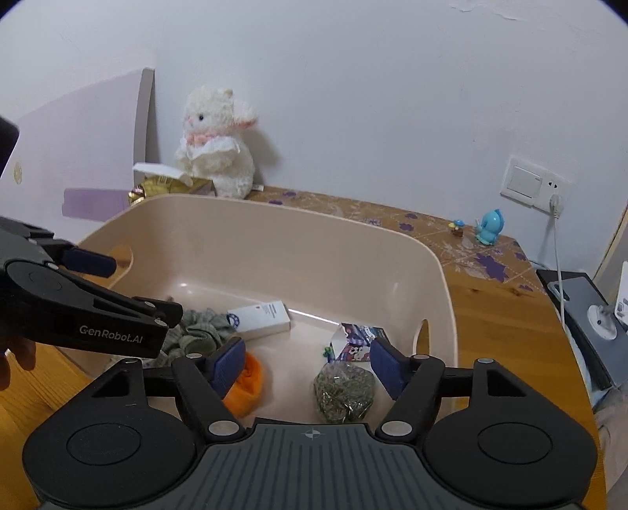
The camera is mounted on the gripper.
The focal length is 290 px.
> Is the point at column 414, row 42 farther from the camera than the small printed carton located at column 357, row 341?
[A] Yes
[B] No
[A]
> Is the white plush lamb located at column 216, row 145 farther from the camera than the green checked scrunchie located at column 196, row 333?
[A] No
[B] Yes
[B]
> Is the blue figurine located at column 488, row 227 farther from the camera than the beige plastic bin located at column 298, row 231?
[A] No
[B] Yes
[B]
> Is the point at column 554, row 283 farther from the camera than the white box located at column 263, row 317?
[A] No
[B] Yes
[B]
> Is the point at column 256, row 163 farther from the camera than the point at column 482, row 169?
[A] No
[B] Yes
[B]
